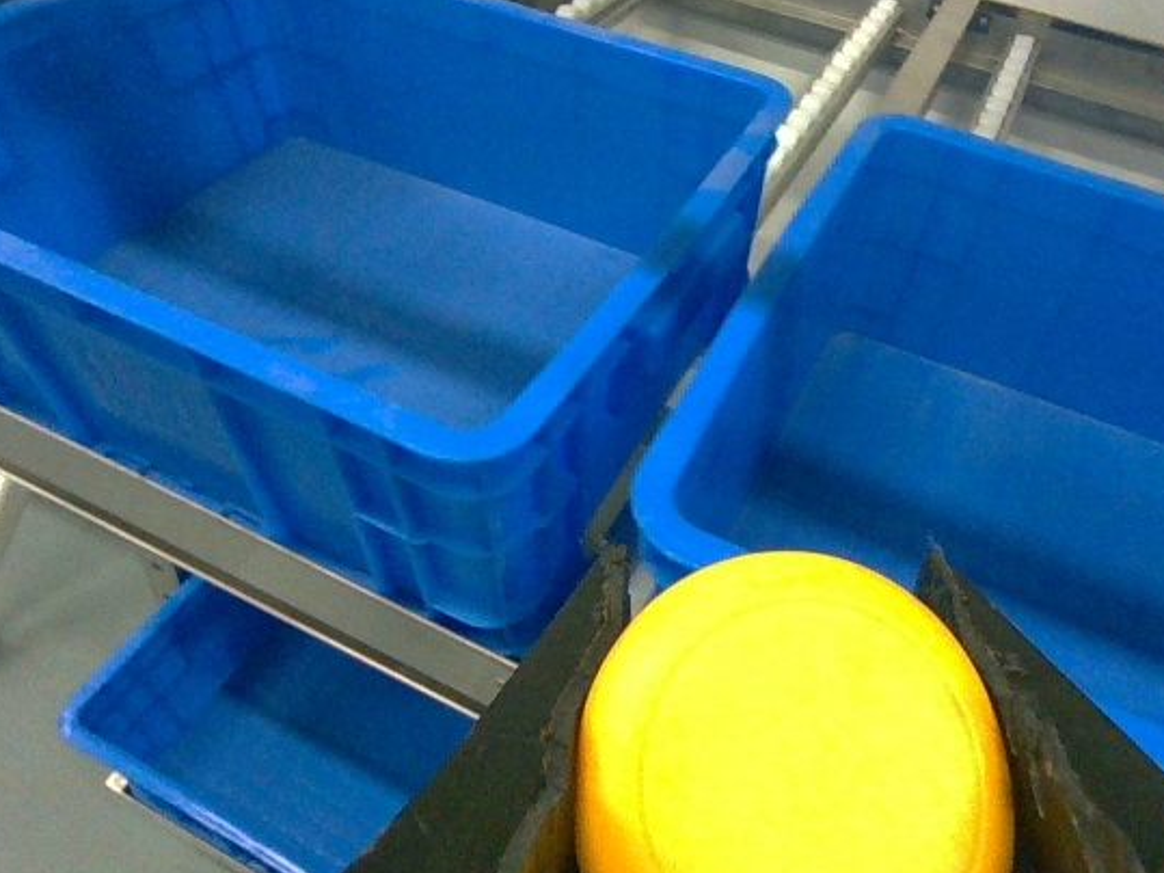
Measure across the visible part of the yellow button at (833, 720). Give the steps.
True size ≈ 3.5 cm
Endpoints: (581, 720), (996, 720)
Apparent size = 996 - 581 = 415 px
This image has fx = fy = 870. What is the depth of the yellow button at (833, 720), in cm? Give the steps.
Depth = focal length × true size / apparent size = 870 × 3.5 / 415 = 7.3 cm
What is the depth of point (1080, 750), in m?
0.069
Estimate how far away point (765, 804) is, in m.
0.066
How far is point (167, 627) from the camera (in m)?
0.788
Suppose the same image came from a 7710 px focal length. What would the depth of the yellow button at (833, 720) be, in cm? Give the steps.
Depth = focal length × true size / apparent size = 7710 × 3.5 / 415 = 65.0 cm
